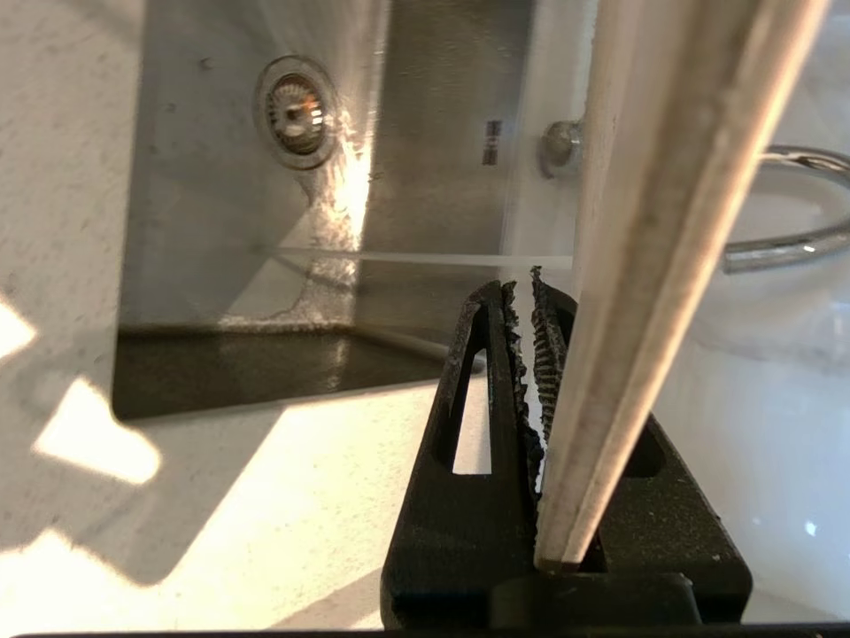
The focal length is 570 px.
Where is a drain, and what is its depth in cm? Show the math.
Position in the image: (294, 103)
Edges: (295, 56), (295, 168)
Apparent size = 168 − 56 = 112 px
Physical size ≈ 11.4 cm
Distance from the camera = focal length × physical size ÷ apparent size = 570 × 11.4 ÷ 112 = 58.0 cm
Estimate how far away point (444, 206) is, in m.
0.637
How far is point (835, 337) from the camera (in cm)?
57.7
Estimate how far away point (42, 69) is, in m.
0.241
